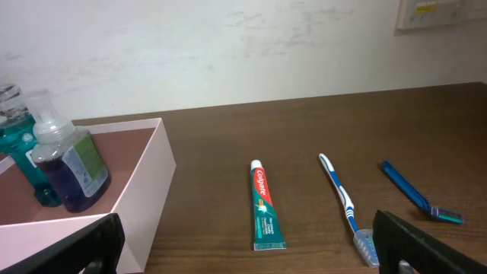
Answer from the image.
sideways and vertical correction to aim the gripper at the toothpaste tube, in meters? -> right: 0.031, down: 0.145
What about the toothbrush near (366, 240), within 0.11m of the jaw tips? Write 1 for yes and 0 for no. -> 1
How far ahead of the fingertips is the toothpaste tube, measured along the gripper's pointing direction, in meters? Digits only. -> 0.128
